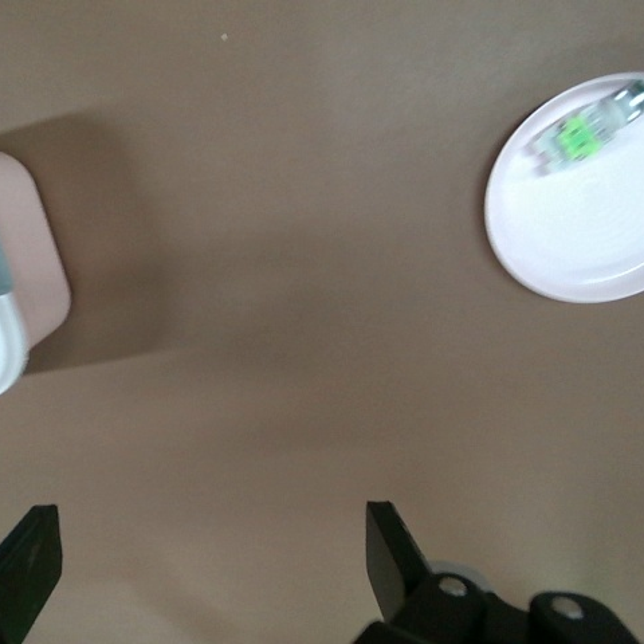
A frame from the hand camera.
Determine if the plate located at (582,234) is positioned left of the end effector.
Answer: no
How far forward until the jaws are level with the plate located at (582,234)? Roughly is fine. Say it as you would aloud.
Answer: thirty centimetres
